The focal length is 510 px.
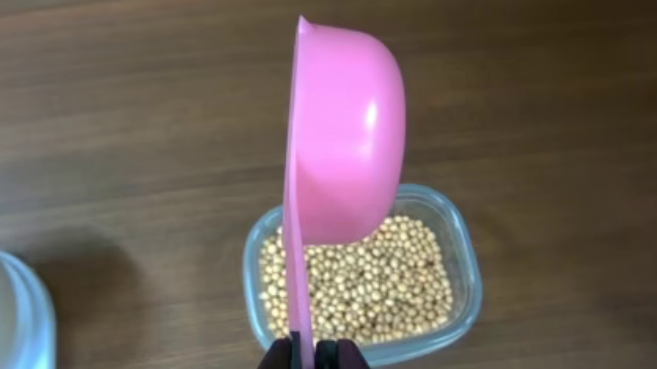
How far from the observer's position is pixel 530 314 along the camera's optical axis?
0.41m

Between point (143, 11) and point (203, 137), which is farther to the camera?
point (143, 11)

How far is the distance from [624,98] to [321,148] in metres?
0.48

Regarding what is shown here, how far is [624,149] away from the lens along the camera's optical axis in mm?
471

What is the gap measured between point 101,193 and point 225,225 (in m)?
0.12

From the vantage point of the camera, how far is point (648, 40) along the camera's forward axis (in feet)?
1.70

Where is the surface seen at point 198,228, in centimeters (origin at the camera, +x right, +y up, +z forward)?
(-11.2, -3.8, 43.8)

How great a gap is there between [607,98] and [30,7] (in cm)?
59.4

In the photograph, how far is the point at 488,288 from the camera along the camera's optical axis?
0.42m

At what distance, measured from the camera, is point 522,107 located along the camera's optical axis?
487mm

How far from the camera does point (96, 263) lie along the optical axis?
42.6 cm

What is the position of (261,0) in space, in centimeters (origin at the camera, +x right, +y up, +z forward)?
(-7.1, 19.5, 53.3)

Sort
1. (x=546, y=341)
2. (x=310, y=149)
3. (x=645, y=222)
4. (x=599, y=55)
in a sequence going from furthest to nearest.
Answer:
(x=599, y=55)
(x=645, y=222)
(x=546, y=341)
(x=310, y=149)

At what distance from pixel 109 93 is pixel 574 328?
46.4 centimetres

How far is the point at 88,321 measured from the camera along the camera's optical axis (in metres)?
0.41

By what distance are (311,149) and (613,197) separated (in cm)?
42.1

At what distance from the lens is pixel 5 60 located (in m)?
0.50

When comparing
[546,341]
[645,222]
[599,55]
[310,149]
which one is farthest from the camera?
[599,55]

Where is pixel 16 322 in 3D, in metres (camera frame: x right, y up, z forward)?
(-0.220, -0.097, 0.352)

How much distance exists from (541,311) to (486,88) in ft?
0.69

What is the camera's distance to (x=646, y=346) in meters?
0.41

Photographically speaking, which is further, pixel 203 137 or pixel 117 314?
pixel 203 137
